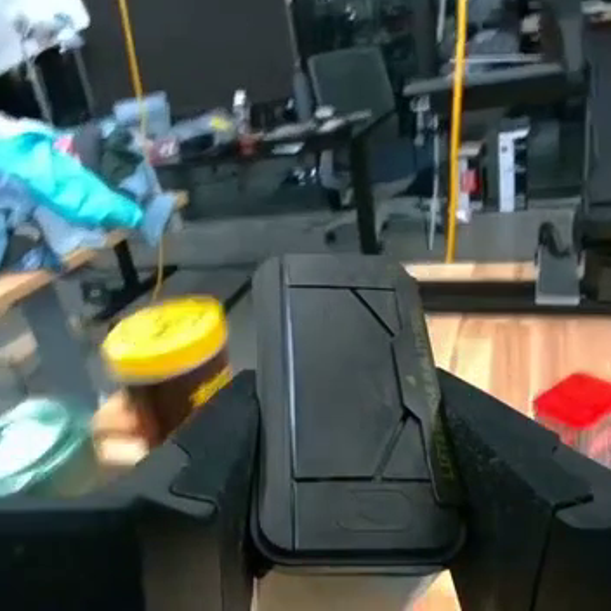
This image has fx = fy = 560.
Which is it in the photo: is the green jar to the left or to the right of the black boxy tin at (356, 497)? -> left
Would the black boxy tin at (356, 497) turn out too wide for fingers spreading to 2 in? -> no
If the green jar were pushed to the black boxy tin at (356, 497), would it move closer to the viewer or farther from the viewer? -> closer
